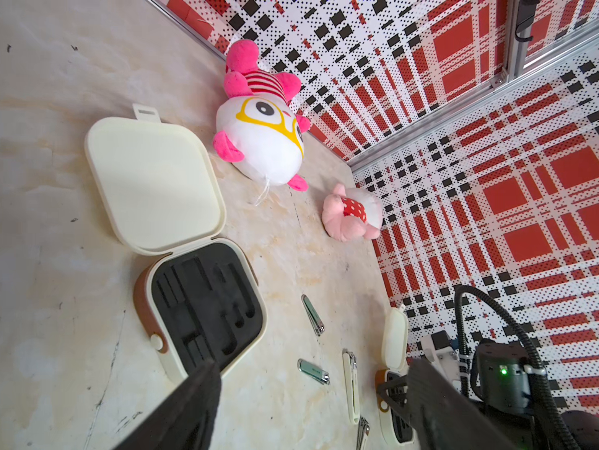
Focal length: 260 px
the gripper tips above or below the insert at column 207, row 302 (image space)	below
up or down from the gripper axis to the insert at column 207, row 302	down
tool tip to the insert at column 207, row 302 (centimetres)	16.4
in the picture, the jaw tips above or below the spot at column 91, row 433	above
